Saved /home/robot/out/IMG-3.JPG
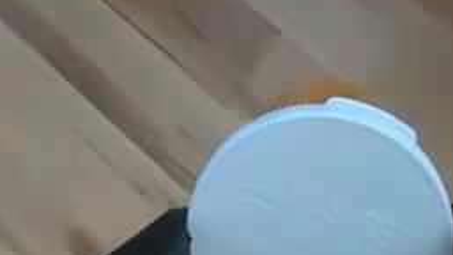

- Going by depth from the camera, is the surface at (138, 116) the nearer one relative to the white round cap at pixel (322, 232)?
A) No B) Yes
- A
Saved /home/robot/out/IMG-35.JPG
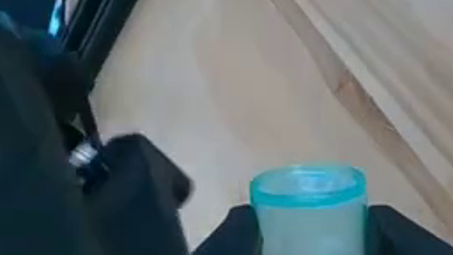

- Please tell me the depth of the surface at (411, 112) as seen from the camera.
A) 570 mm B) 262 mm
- B
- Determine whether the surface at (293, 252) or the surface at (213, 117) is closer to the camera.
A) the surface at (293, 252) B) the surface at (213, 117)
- A
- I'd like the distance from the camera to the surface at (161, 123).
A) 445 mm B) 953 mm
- A
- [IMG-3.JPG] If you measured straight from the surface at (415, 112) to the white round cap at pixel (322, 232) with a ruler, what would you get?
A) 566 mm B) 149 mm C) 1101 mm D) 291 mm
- B
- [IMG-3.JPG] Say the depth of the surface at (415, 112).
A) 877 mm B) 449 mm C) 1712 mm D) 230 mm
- D
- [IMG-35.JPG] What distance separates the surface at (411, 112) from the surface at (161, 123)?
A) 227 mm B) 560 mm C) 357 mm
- A
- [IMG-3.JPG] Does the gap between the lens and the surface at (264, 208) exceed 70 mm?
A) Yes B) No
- A
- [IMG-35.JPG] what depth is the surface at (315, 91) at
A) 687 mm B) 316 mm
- B
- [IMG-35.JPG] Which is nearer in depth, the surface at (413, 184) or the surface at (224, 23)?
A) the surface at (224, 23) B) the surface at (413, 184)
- B
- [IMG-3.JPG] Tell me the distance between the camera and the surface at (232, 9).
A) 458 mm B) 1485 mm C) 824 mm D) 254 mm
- D
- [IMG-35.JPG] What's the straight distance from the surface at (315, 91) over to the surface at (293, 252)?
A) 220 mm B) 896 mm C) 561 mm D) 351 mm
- A
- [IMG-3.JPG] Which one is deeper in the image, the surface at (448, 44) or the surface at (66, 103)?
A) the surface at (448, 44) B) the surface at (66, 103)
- B
